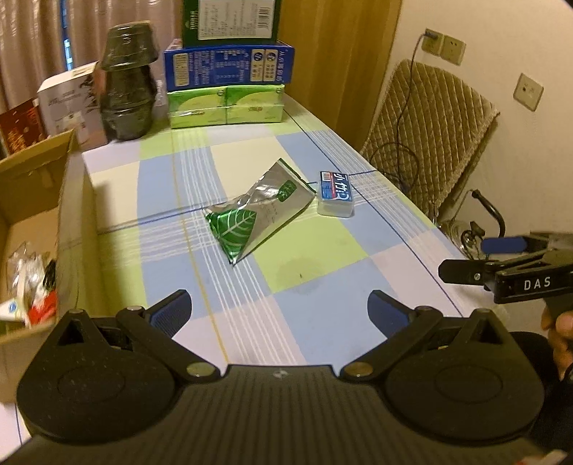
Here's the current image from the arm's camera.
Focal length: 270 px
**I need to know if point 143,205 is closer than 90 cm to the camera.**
yes

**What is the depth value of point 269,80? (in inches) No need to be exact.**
about 21 in

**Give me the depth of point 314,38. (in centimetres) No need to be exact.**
about 69 cm

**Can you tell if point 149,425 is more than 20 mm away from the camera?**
yes

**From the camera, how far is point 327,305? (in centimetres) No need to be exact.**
about 31 cm

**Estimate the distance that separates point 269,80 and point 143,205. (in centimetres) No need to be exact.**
about 38 cm

